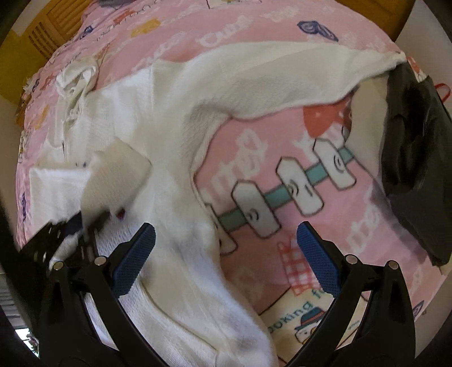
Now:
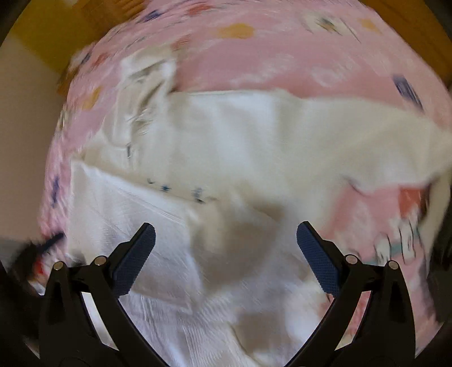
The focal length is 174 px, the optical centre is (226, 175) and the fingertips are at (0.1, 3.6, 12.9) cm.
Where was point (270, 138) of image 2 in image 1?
[149, 100]
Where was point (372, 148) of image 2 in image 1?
[252, 79]
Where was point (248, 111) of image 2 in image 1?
[136, 86]
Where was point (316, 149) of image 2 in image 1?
[187, 96]
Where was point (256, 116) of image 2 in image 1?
[141, 87]
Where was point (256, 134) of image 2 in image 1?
[139, 101]
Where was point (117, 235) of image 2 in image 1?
[60, 216]
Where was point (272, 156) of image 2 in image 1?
[150, 114]
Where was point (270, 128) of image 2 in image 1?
[149, 92]
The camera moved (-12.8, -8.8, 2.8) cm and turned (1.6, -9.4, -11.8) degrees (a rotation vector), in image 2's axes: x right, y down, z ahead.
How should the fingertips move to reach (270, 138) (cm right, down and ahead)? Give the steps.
Match in image 1: (149, 100)
Lens distortion: too large to triangulate
Estimated depth ~ 25.4 cm
Right of the camera ~ 6.7 cm
Down from the camera ~ -5.7 cm
Offset = (right, down, depth) - fingertips = (6.7, -5.7, 25.4) - (0.1, 3.6, 12.9) = (6.6, -9.3, 12.5) cm
Between the fingers? no
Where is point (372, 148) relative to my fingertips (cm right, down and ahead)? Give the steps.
Match in image 1: (252, 79)
Lens distortion: too large to triangulate
Estimated depth ~ 21.0 cm
Right of the camera ~ 24.2 cm
Down from the camera ~ -4.4 cm
Offset = (right, down, depth) - fingertips = (24.2, -4.4, 21.0) - (0.1, 3.6, 12.9) = (24.1, -8.0, 8.1) cm
Between the fingers? no
